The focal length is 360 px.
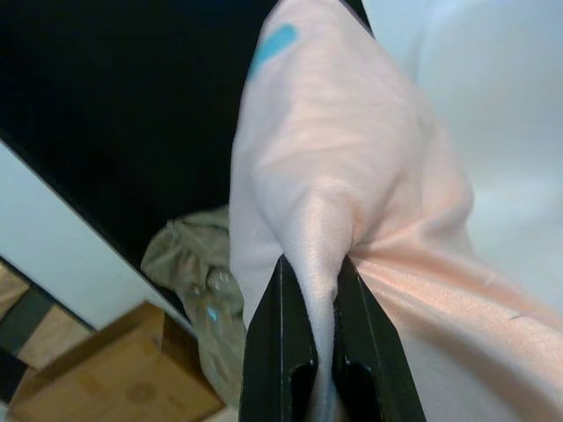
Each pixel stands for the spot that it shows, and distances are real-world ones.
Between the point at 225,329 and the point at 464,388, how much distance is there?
34.67 inches

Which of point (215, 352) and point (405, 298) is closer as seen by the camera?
point (405, 298)

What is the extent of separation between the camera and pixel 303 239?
0.085m

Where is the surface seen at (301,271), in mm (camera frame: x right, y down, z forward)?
(5, 15, 80)

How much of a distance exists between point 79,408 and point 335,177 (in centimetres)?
118.0

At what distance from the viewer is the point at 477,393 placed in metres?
0.091

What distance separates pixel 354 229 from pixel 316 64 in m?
0.106

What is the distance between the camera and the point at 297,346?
0.068 m

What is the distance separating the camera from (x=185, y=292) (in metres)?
0.920

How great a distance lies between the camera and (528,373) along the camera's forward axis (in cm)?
8.9

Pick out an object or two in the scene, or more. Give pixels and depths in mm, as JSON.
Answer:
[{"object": "fabric", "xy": [325, 221], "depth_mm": 88}]

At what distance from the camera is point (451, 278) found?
0.119 meters

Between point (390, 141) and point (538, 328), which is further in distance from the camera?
point (390, 141)

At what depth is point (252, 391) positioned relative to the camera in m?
0.063

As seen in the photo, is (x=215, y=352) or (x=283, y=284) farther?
(x=215, y=352)

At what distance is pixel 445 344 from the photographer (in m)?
0.097

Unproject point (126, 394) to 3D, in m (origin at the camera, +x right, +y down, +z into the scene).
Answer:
(-0.428, 0.525, 0.990)

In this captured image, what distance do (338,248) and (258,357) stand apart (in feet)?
0.100
